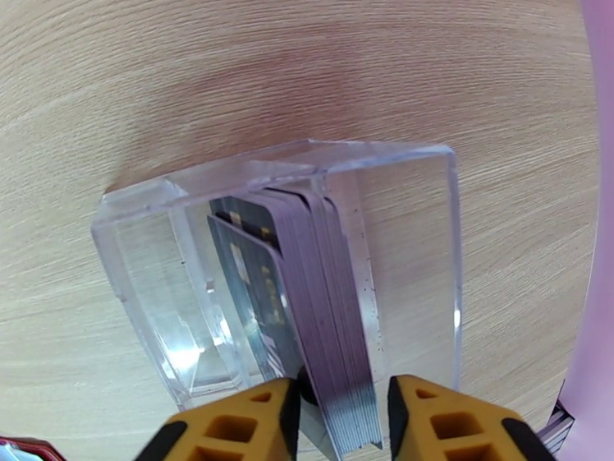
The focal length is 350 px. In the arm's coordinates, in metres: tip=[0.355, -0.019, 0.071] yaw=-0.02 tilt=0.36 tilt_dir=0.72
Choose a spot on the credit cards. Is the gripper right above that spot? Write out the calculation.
Credit cards: pixel (328, 289)
Where the gripper would land: (349, 391)
Offset right in the picture ≈ -0.007 m
Offset up in the picture ≈ 0.035 m
Picture right, in the arm's axes = (cos(yaw), sin(yaw)) = (cos(-0.02), sin(-0.02)) = (1.000, -0.020)
Picture up, in the arm's axes = (-sin(yaw), cos(yaw)) = (0.020, 1.000)
Move = offset right × picture right + offset up × picture up = -0.007 × (1.000, -0.020) + 0.035 × (0.020, 1.000) = (-0.006, 0.035) m
Target = tip + move = (0.355, -0.019) + (-0.006, 0.035) = (0.349, 0.016) m
Distance to move = √((-0.006)² + 0.035²) = 0.036 m
Lined up (within 0.02 m)? 0.036 ≥ 0.02, so no
